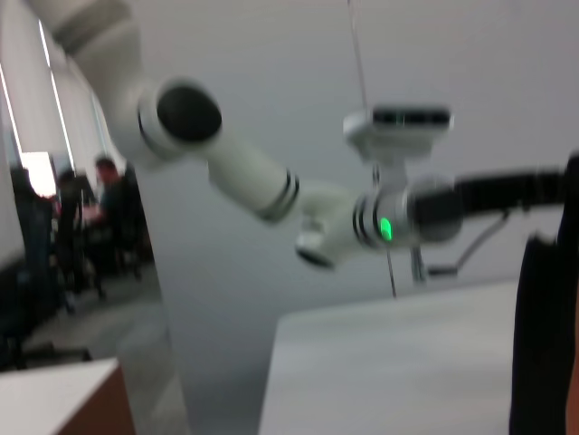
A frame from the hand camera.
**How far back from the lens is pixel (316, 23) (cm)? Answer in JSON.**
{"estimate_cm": 83.9}

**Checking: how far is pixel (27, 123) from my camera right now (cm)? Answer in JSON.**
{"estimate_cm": 525.9}

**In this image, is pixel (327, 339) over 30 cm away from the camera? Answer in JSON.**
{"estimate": true}

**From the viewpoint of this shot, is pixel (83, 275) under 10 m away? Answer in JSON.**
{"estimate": true}

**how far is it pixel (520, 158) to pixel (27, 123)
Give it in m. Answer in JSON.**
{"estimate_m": 5.330}

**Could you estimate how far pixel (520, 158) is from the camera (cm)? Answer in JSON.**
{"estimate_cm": 85.8}

